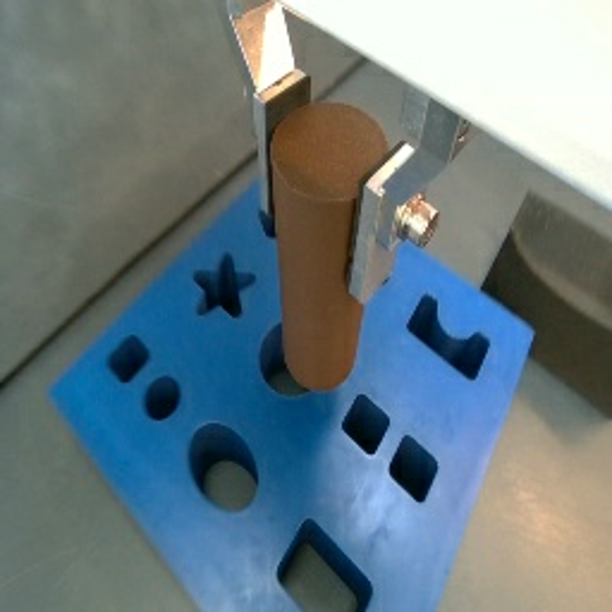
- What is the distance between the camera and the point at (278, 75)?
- The point at (278, 75) lies at roughly 13.5 cm from the camera.
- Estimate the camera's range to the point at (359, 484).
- The depth of the point at (359, 484) is 20.8 cm.
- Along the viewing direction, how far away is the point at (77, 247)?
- The camera is separated from the point at (77, 247) by 30.7 cm.
